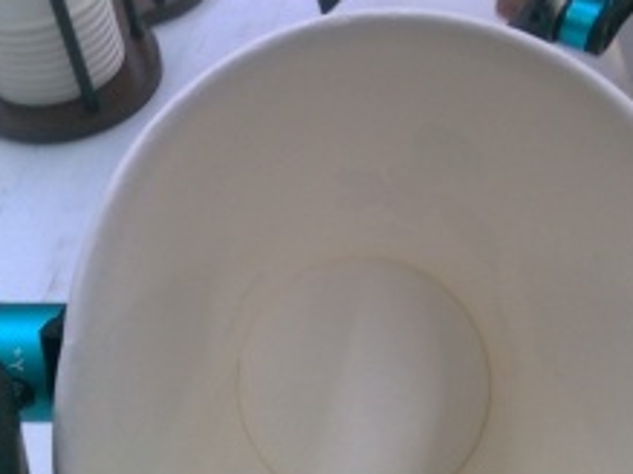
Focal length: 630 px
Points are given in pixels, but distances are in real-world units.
1. How far are pixel column 93, row 131 and pixel column 151, row 114 from each other?
32 mm.
2. Compared with pixel column 151, row 114, is pixel column 608, row 429 closer to the camera?
Yes.
3. Check the photo: how much farther is pixel column 93, row 131 than pixel column 565, row 119?
243 mm.
4. How far is it from pixel column 39, row 380 over to pixel column 235, row 114?
43 mm.
5. For this image, determine the depth of pixel column 276, row 119.
84 mm.
6. Roughly how far is pixel column 276, row 119 from pixel column 565, row 119 in the actual scene?
37 mm.
